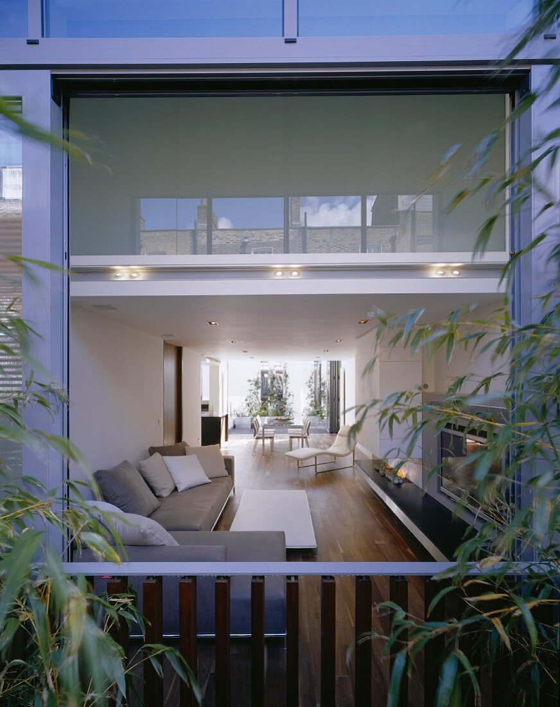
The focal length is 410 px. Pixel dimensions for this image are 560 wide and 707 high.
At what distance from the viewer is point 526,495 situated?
1361mm

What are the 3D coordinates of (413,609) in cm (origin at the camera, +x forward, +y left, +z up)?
(291, -96, -183)

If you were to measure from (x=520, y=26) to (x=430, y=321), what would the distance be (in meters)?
3.43

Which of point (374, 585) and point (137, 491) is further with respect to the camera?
point (137, 491)

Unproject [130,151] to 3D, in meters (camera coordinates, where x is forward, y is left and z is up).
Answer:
(3.30, 1.21, 1.64)

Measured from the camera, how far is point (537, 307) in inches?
53.7

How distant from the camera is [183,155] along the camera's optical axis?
3.32 m

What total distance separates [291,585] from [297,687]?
378mm

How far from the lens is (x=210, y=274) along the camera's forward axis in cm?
310

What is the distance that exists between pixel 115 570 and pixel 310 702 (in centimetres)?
149

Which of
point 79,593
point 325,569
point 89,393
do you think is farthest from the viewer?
point 89,393

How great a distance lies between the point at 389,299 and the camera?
132 inches

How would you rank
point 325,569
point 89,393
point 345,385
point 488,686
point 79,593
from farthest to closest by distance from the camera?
1. point 345,385
2. point 89,393
3. point 488,686
4. point 325,569
5. point 79,593

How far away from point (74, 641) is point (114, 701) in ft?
4.14

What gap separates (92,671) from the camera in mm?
563

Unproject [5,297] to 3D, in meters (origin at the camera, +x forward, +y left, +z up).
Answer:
(1.46, 0.99, 0.20)

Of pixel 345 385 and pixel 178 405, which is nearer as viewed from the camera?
pixel 178 405

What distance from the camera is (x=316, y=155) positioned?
335 cm

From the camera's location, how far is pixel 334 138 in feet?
10.9

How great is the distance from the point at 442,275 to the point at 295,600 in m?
2.56

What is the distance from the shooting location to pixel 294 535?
4.02 metres

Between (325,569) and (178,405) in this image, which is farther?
(178,405)

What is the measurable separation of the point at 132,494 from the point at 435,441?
3.06 meters
